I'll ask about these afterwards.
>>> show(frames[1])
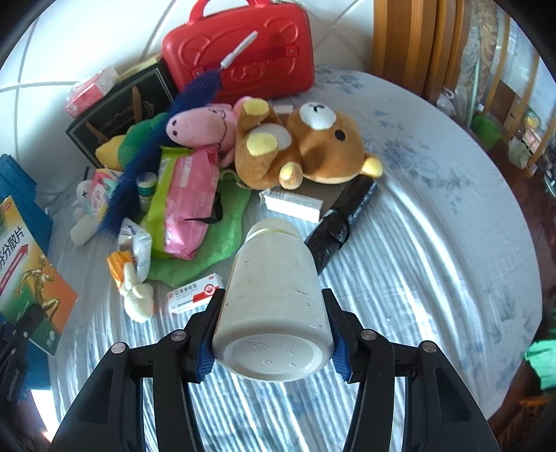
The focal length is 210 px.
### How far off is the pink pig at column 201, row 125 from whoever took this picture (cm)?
22.4

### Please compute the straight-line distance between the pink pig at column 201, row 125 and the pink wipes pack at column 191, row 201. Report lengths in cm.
9.5

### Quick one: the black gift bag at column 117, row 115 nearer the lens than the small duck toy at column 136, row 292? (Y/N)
N

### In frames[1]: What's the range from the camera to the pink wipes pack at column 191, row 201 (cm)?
23.8

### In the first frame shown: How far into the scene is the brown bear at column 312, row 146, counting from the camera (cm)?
22.4

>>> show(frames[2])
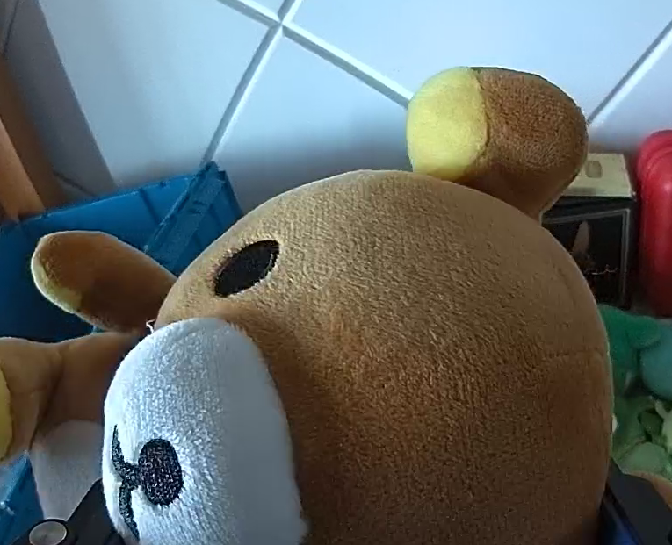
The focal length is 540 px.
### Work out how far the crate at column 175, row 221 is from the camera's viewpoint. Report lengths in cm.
56.5

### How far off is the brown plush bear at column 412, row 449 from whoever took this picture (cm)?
7.1

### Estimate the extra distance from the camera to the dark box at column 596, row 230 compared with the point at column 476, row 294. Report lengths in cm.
52.6

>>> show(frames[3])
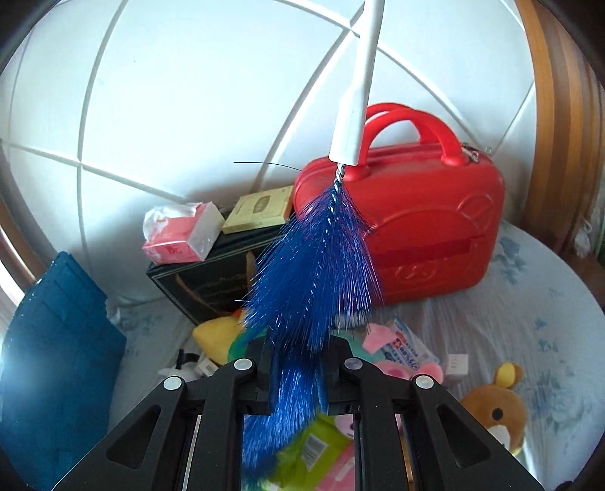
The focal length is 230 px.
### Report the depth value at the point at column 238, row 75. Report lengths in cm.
27.7

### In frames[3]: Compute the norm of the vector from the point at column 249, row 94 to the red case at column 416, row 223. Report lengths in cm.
31.5

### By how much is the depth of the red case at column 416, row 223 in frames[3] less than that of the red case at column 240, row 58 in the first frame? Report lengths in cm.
5.1

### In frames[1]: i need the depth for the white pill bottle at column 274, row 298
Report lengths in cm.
8.2

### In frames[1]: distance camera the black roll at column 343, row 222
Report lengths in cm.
22.9

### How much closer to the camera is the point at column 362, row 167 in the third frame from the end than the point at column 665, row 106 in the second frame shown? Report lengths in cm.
37.4

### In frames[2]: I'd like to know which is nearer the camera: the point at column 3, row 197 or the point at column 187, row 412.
point at column 187, row 412

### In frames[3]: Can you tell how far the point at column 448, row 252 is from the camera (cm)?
26.7

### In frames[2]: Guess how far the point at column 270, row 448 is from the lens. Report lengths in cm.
7.2

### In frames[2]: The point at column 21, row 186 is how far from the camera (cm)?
74.6

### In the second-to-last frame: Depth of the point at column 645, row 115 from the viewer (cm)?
63.8

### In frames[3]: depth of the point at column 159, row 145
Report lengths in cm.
33.6

